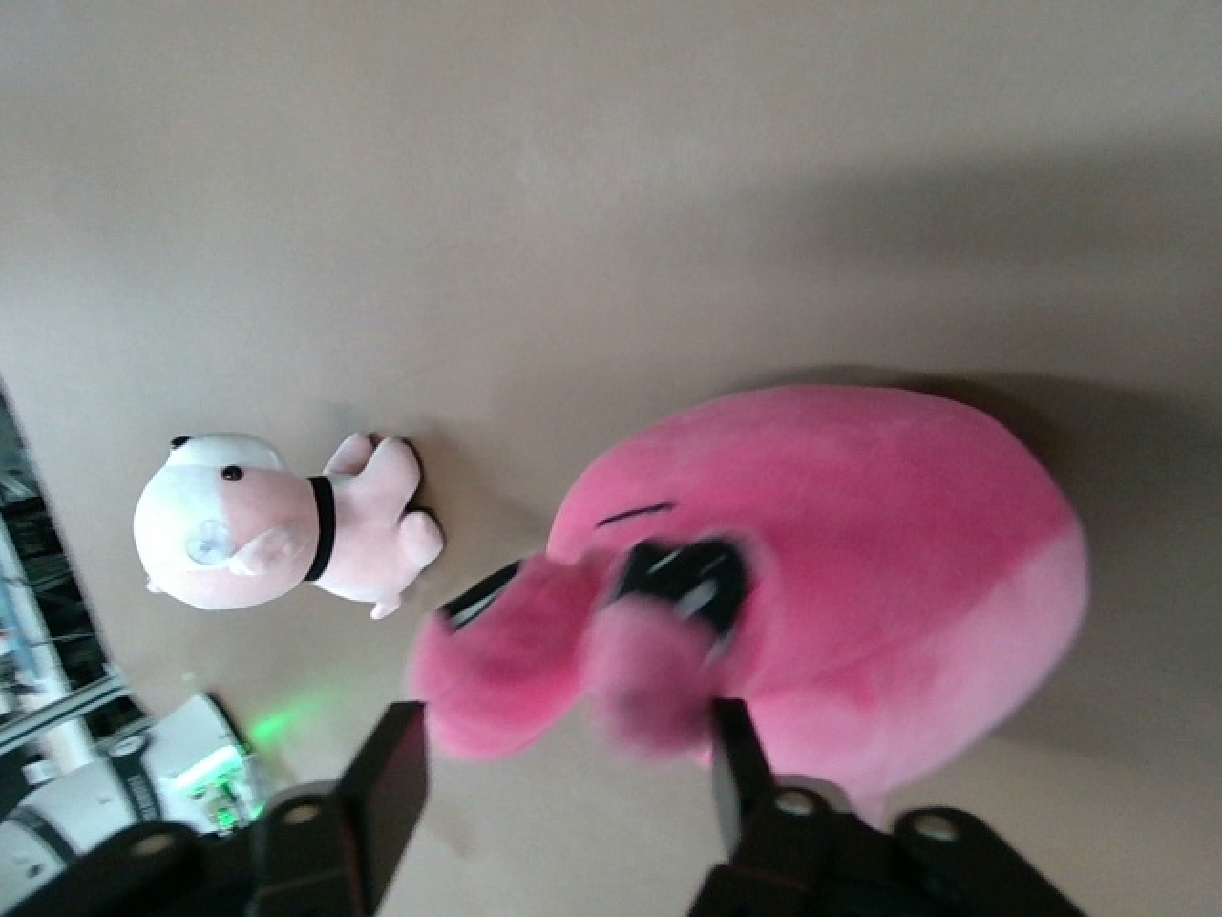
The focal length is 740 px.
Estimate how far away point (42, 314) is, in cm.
105.3
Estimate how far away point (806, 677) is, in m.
0.179
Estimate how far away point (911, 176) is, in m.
0.263
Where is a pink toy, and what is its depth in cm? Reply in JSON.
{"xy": [854, 562], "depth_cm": 18.9}
